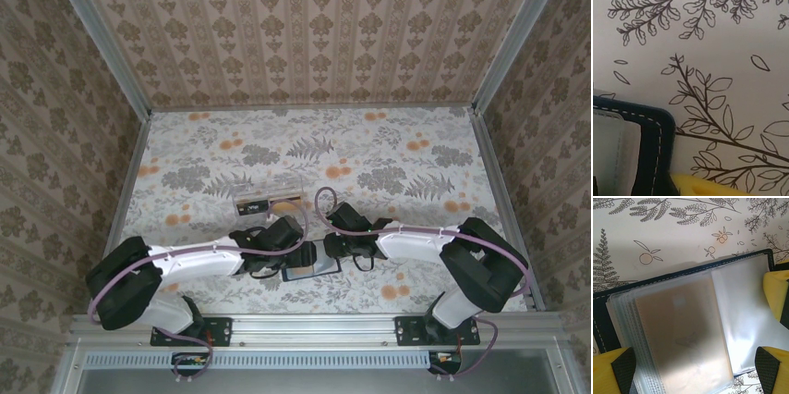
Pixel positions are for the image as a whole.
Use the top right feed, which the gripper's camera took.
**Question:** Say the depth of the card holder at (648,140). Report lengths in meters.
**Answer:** It's about 0.09m away.

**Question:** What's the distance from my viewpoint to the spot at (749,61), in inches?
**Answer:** Roughly 4in.

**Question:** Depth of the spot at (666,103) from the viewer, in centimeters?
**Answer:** Roughly 9cm.

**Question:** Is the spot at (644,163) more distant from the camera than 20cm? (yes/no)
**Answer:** No.

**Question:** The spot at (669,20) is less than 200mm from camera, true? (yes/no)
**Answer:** Yes.

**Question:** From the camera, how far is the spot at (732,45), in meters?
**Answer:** The camera is 0.09m from the spot at (732,45).

